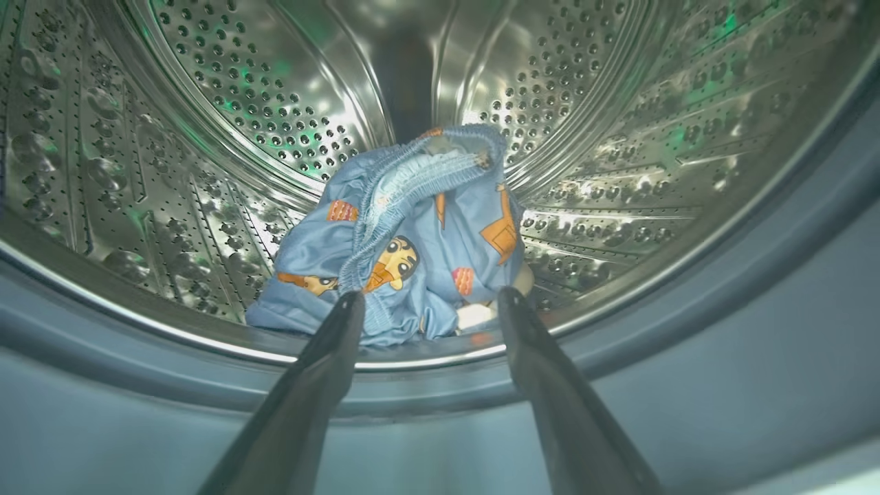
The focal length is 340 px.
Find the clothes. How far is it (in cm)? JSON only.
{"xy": [405, 234], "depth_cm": 20.0}
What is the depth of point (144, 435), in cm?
10.7
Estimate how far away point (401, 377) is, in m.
0.166
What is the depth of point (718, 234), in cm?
12.2
